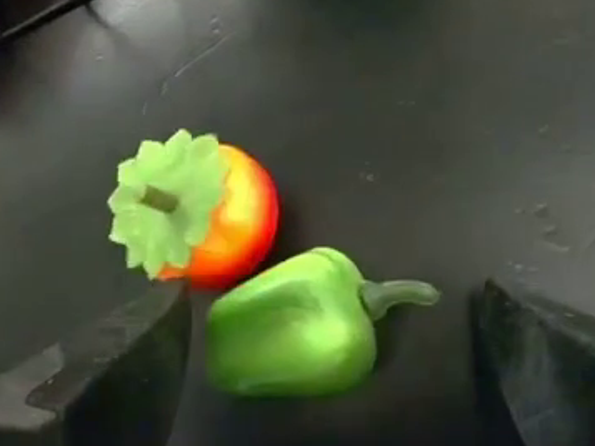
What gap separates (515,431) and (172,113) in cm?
11.0

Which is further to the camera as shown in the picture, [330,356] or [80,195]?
[80,195]

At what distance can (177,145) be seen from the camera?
0.368ft

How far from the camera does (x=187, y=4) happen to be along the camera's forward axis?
149mm

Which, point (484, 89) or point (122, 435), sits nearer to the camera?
point (122, 435)

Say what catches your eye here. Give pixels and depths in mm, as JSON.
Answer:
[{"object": "green pepper", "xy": [294, 327], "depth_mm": 98}, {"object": "red tomato", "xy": [227, 218], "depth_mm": 106}]

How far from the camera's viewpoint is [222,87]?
0.141 meters

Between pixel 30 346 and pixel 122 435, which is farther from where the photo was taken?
pixel 30 346

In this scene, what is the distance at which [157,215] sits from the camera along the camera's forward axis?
0.108 metres

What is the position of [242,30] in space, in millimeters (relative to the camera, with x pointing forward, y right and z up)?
(143, -15, 52)

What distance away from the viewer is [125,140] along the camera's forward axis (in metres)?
0.144

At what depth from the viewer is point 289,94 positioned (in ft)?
0.448

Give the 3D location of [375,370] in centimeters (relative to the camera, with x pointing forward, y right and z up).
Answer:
(11.9, 1.7, -3.2)

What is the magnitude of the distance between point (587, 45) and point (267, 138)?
7.8 cm

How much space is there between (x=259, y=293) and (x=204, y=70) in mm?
71

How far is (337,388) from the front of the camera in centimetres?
10.1

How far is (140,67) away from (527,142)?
0.102m

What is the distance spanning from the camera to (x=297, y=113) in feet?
0.443
